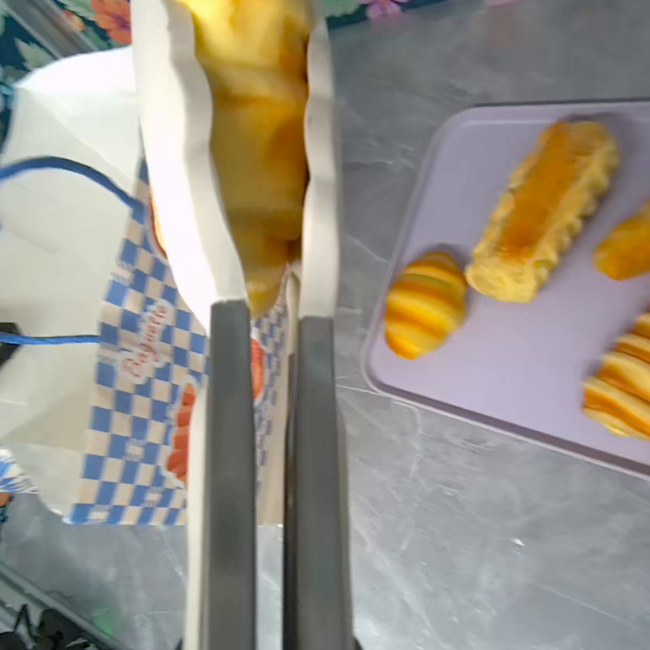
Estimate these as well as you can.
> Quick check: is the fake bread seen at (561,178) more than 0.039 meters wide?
yes
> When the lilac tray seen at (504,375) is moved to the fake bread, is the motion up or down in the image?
up
